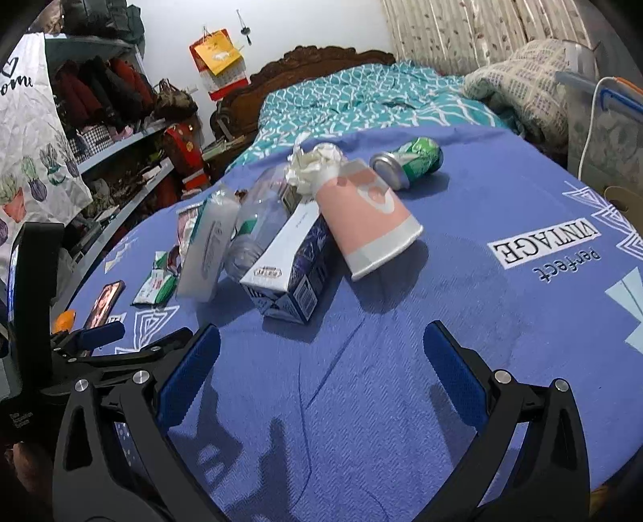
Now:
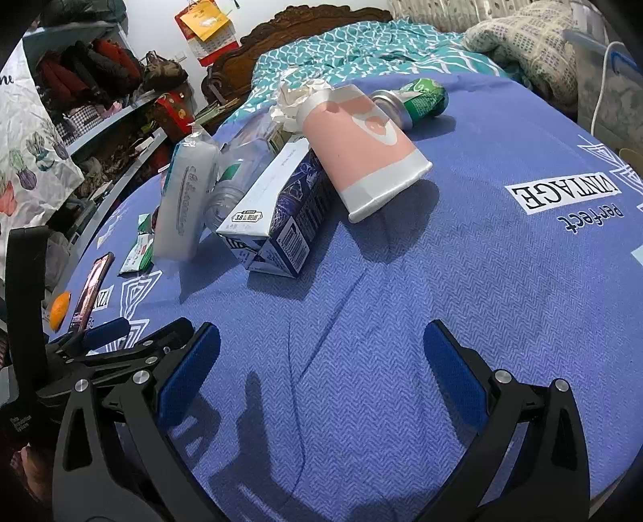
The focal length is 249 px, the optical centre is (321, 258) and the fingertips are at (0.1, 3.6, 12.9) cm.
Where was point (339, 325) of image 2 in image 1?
[341, 363]
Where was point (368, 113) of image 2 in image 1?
[371, 184]
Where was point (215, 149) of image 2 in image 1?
[238, 207]
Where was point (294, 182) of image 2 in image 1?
[307, 244]
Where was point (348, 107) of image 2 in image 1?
[354, 179]
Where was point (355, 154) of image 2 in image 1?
[359, 223]
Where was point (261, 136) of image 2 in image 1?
[275, 192]
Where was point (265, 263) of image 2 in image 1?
[279, 310]
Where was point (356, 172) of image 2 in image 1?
[359, 239]
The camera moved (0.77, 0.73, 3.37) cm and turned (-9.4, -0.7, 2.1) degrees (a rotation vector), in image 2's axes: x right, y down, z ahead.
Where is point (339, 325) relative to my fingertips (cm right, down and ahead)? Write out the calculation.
In image 1: (341, 363)
Lens distortion: small
With the camera's turn undone = (341, 363) rotated by (9.4, 0.7, -2.1) degrees = (346, 317)
Parallax in y = 317 − 325 = -8 px, too small to triangulate
Estimated depth ≈ 13.5 cm
Right of the camera = (x − centre x) × depth / focal length = (339 − 321) × 13.5 / 249 = 1.0 cm
Down from the camera = (y − centre y) × depth / focal length = (325 − 258) × 13.5 / 249 = 3.6 cm
From the fingertips = (right, down, depth) − fingertips = (1.0, 3.6, 13.5) − (0.1, 3.6, 12.9) = (0.9, 0.0, 0.6) cm
Between the fingers? maybe
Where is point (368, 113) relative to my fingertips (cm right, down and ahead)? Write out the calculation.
In image 1: (371, 184)
Lens distortion: too large to triangulate
Estimated depth ≈ 14.4 cm
Right of the camera ≈ 3.1 cm
Down from the camera ≈ -9.7 cm
From the fingertips = (right, down, depth) − fingertips = (3.1, -9.7, 14.4) − (0.1, 3.6, 12.9) = (3.0, -13.3, 1.5) cm
Between the fingers? no
